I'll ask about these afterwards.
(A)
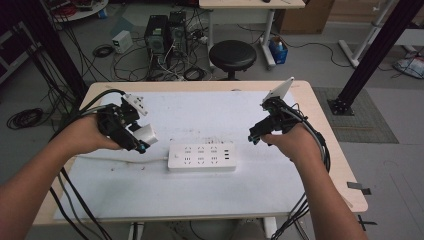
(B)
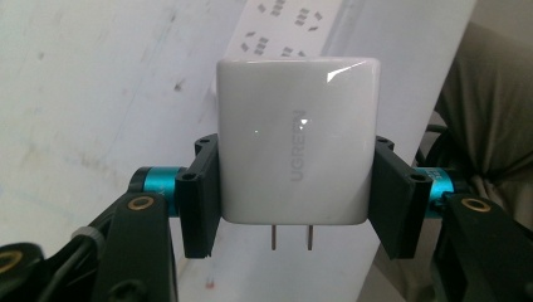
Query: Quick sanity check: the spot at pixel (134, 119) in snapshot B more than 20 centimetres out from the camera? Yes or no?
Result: Yes
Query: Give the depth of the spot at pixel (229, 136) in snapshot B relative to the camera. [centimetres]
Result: 8.8
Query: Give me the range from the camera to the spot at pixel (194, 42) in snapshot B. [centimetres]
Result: 29.1
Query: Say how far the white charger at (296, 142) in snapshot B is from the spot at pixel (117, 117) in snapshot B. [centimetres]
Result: 26.3
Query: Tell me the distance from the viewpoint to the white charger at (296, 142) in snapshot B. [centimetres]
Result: 8.7
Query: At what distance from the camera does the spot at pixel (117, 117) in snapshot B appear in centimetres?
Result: 28.8
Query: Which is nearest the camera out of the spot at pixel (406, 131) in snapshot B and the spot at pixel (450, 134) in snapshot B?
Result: spot at pixel (406, 131) in snapshot B
